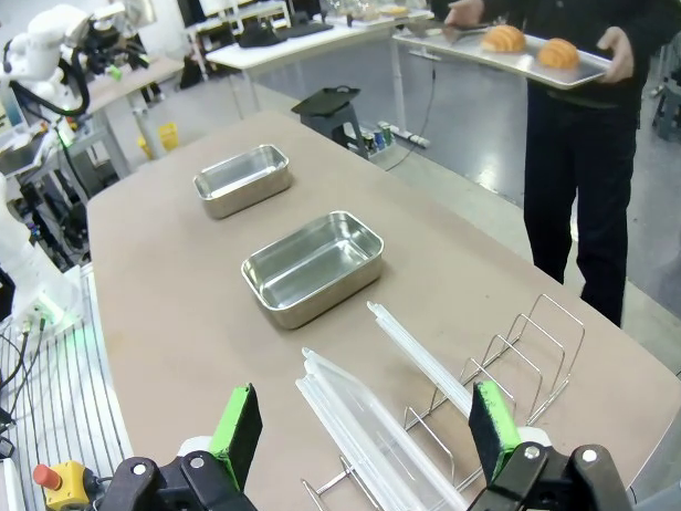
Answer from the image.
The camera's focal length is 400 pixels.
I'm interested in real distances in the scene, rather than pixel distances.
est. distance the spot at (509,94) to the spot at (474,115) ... 0.57 meters.
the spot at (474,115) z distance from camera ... 2.84 meters.
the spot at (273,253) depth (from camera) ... 0.59 meters.
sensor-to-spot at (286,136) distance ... 0.96 meters.
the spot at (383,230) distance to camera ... 0.65 meters.
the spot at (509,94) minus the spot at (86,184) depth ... 0.69 meters.
